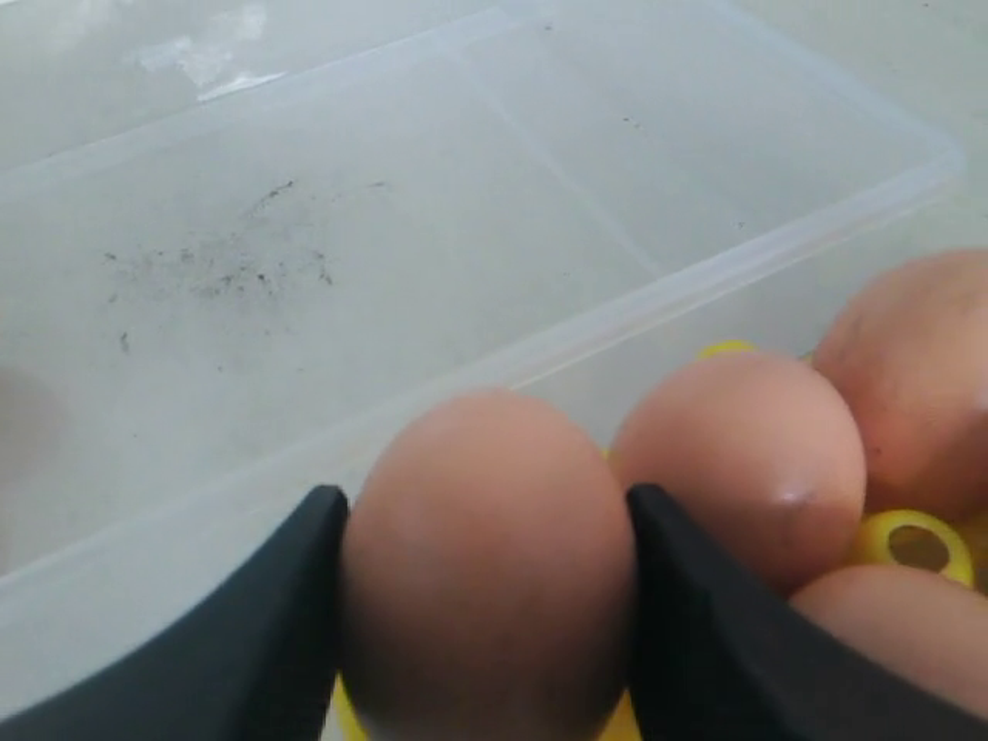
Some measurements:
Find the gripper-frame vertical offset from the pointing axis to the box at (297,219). up by 1.7 centimetres
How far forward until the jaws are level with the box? 16.8 centimetres
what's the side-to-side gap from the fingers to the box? left by 6.6 centimetres
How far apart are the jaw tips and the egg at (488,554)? 3.1 centimetres
